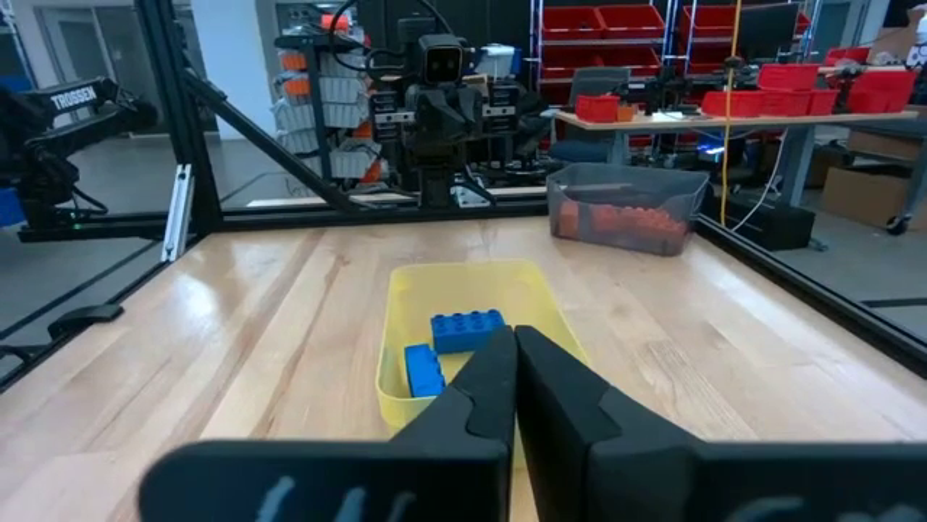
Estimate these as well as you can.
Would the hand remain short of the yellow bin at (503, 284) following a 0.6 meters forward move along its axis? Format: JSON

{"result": false}

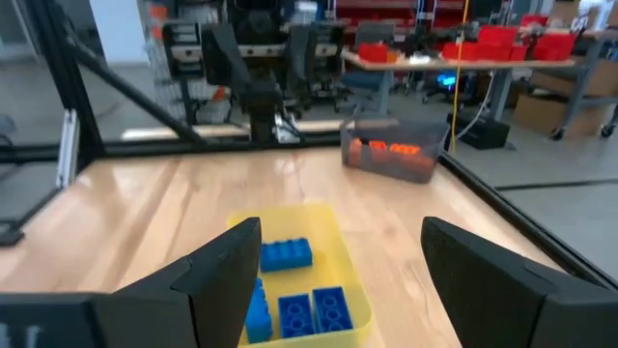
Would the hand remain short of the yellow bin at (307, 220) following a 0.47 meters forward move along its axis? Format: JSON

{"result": false}

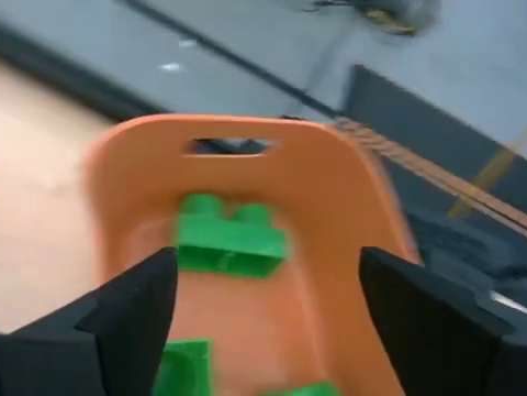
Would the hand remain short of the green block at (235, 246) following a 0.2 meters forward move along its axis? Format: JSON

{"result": false}

